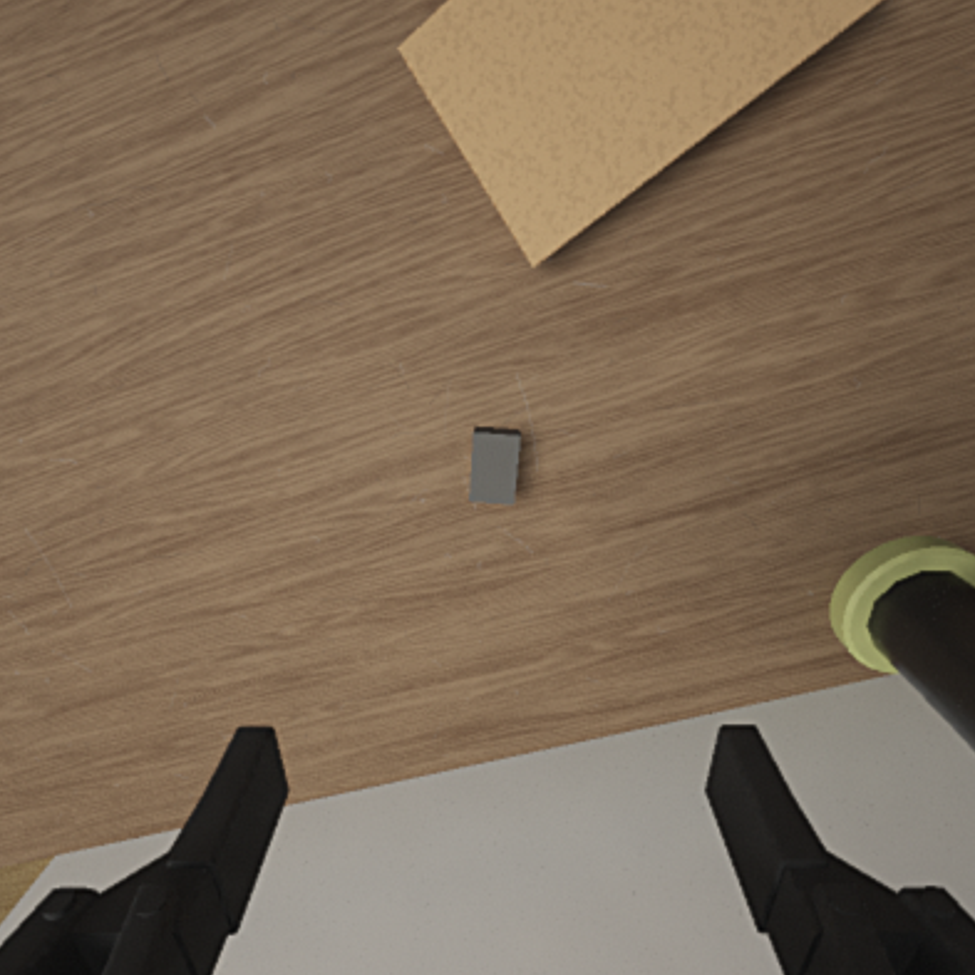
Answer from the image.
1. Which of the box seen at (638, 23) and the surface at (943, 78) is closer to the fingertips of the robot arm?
box seen at (638, 23)
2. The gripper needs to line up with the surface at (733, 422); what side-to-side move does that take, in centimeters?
right by 13.6
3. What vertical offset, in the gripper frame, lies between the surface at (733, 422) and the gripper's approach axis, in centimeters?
up by 0.9
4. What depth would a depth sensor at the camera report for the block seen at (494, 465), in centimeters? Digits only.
33.9
